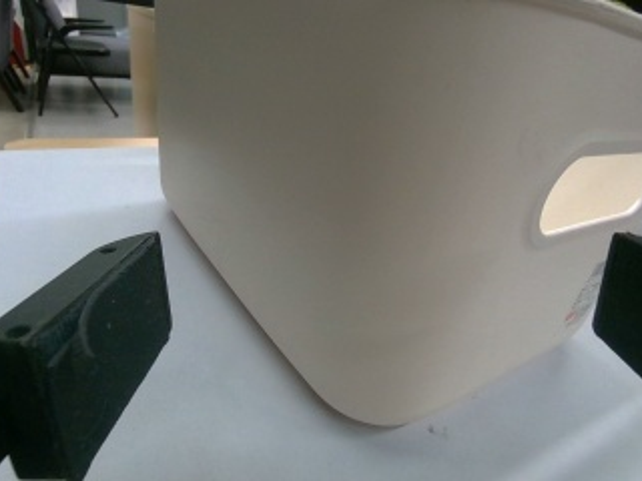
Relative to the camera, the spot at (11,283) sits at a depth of 23.2 centimeters.
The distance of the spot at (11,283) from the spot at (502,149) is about 24.6 centimeters.
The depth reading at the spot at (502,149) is 11.9 centimeters.
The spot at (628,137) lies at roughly 15.6 centimeters from the camera.
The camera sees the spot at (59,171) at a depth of 36.2 centimeters.
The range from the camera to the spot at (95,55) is 264.9 centimeters.
